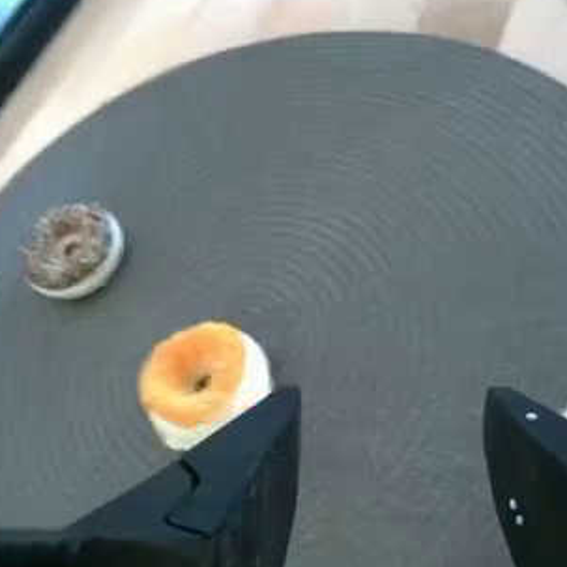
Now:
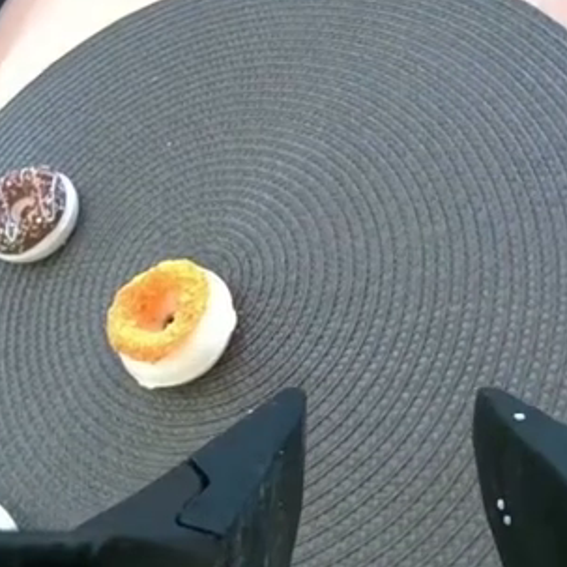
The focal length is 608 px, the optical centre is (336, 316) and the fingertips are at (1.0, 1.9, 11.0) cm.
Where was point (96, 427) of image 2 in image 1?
[117, 479]
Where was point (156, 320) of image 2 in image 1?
[189, 383]
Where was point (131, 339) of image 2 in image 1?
[163, 399]
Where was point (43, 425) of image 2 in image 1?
[65, 469]
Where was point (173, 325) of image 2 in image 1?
[207, 391]
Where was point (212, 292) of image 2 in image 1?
[248, 362]
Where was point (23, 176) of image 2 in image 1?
[72, 213]
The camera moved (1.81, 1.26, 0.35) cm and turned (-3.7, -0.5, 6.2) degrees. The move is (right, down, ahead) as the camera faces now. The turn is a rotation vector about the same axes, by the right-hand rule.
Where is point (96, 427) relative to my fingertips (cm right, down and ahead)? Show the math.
Match in image 1: (117, 479)
Lens distortion: small
Corrected for the turn = (117, 479) rotated by (3.7, 0.5, -6.2) degrees = (143, 459)
Disparity in x = 143 − 96 = 47 px
Pixels from centre = 143 − 336 = -193 px
Depth = (focal length × move right − pixels from centre × move ahead) ÷ disparity = (608 × 1.81 − (-193) × 0.35) ÷ 47 = (1100.48 − (-67.55)) ÷ 47 = 1168.03 ÷ 47 = 24.9 cm
Right of the camera = (x − centre x) × depth ÷ focal length = (96 − 336) × 24.9 ÷ 608 = -9.8 cm
Down from the camera = (y − centre y) × depth ÷ focal length = (427 − 316) × 24.9 ÷ 608 = 4.5 cm
From the fingertips = (right, down, depth) − fingertips = (-9.8, 4.5, 24.9) − (1.0, 1.9, 11.0) = (-10.8, 2.6, 13.9) cm
Between the fingers? no
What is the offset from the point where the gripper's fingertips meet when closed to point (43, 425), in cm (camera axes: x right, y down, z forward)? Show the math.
Match in image 1: (65, 469)
Lens distortion: small
Corrected for the turn = (65, 469) rotated by (3.7, 0.5, -6.2) degrees = (91, 455)
Disparity in x = 91 − 43 = 48 px
Pixels from centre = 91 − 336 = -245 px
Depth = (focal length × move right − pixels from centre × move ahead) ÷ disparity = (608 × 1.81 − (-245) × 0.35) ÷ 48 = (1100.48 − (-85.75)) ÷ 48 = 1186.23 ÷ 48 = 24.7 cm
Right of the camera = (x − centre x) × depth ÷ focal length = (43 − 336) × 24.7 ÷ 608 = -11.9 cm
Down from the camera = (y − centre y) × depth ÷ focal length = (425 − 316) × 24.7 ÷ 608 = 4.4 cm
From the fingertips = (right, down, depth) − fingertips = (-11.9, 4.4, 24.7) − (1.0, 1.9, 11.0) = (-12.9, 2.5, 13.7) cm
Between the fingers? no
